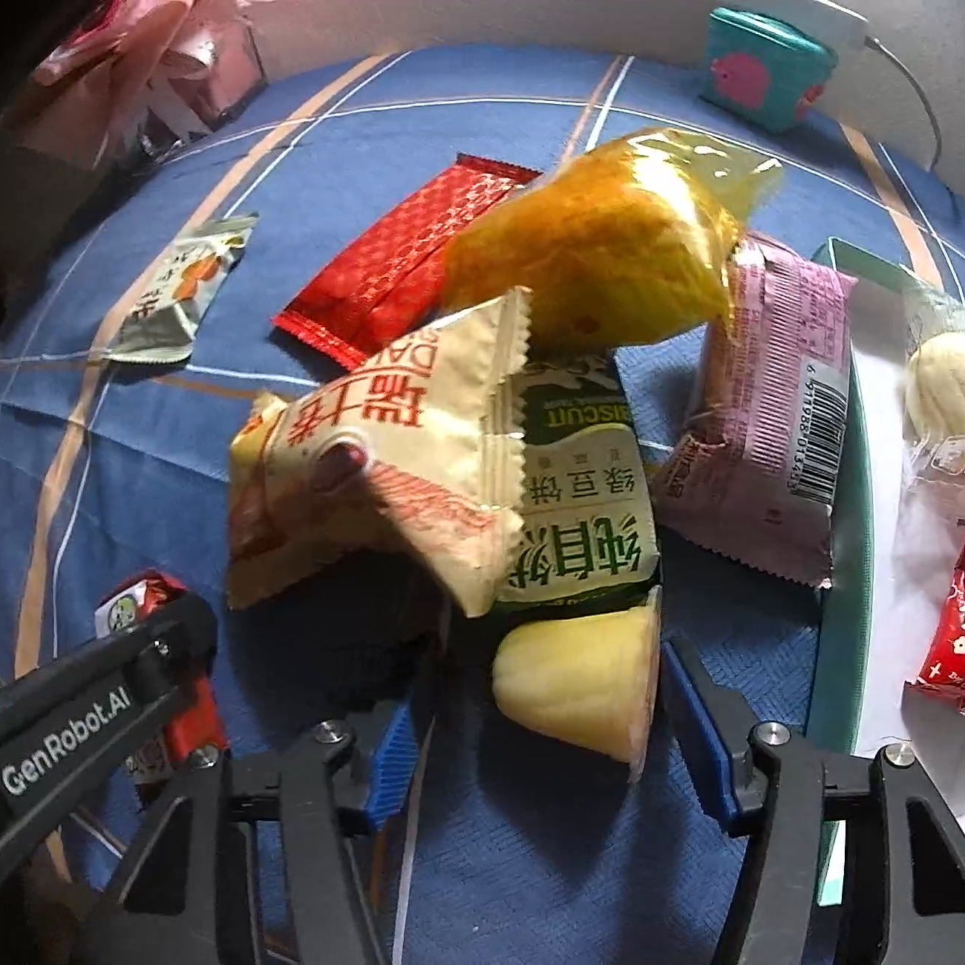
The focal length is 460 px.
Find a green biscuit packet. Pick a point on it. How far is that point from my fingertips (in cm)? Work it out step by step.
Where the fingertips would meet: pixel (549, 647), depth: about 12.9 cm
Green biscuit packet: pixel (574, 511), depth: about 10.4 cm
Forward = object depth - fingertip depth = 10.4 - 12.9 = -2.5 cm
Right of the fingertips: about 0.5 cm
Down from the fingertips: about -3.9 cm
Straight-line distance = sqrt(forward^2 + right^2 + down^2) = sqrt((-2.5)^2 + 0.5^2 + (-3.9)^2) = 4.7 cm
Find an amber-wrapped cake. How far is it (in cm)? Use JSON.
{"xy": [613, 246], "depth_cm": 7.8}
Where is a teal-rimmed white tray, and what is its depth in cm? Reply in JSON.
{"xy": [846, 475], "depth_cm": 11.6}
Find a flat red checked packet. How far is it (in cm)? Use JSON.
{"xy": [405, 260], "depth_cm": 14.2}
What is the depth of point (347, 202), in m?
0.164
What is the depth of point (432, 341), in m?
0.082
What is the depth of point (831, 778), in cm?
6.5
